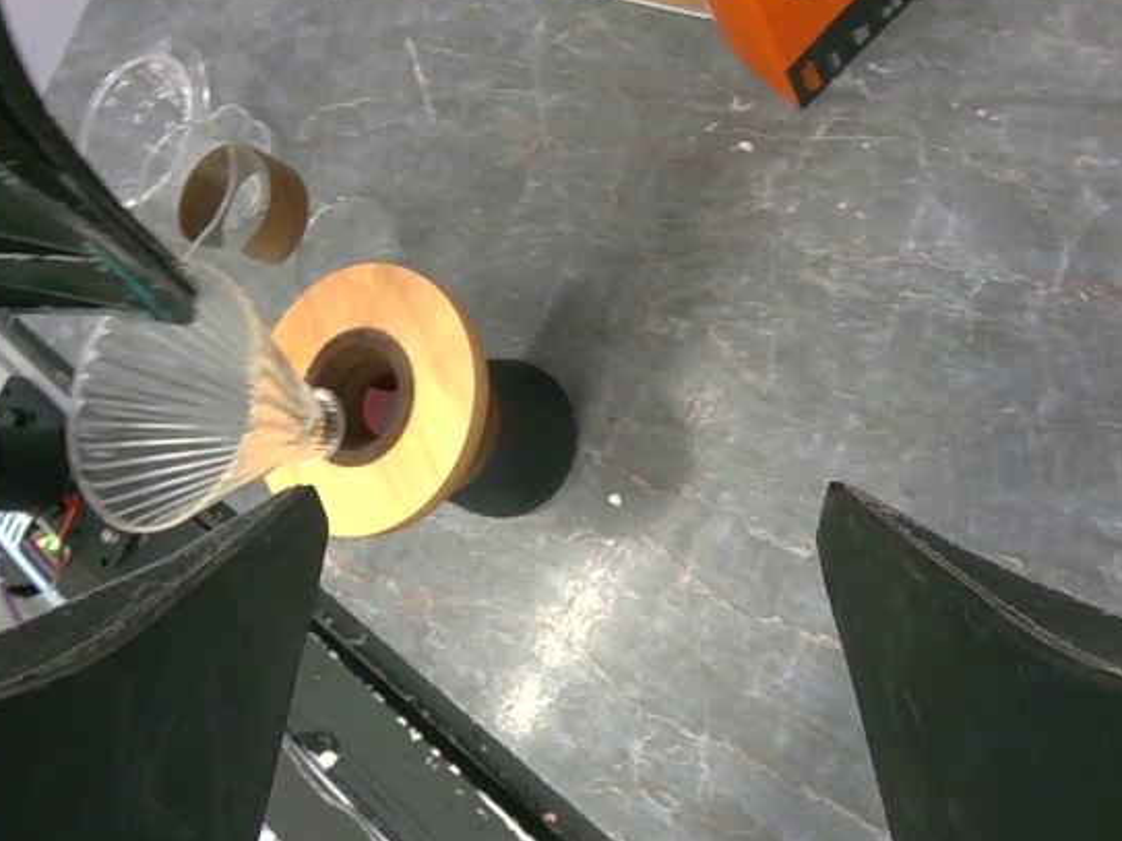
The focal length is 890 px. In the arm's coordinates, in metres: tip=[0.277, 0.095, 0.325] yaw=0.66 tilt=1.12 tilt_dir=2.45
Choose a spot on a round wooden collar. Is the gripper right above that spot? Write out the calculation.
Round wooden collar: at (375, 327)
Going straight down, the gripper lands at: (841, 550)
Gap right in the picture ~ -0.172 m
Gap up in the picture ~ 0.096 m
Picture right, in the arm's axes = (cos(yaw), sin(yaw)) = (cos(0.66), sin(0.66)) = (0.790, 0.613)
Picture up, in the arm's axes = (-sin(yaw), cos(yaw)) = (-0.613, 0.790)
Move = gap right * picture right + gap up * picture up = -0.172 * (0.790, 0.613) + 0.096 * (-0.613, 0.790) = (-0.195, -0.030) m
New position = tip + move = (0.277, 0.095) + (-0.195, -0.030) = (0.082, 0.065) m
Length of the move = sqrt((-0.195)**2 + (-0.030)**2) = 0.197 m
Lined up (within 0.02 m)? 0.197 >= 0.02, so no
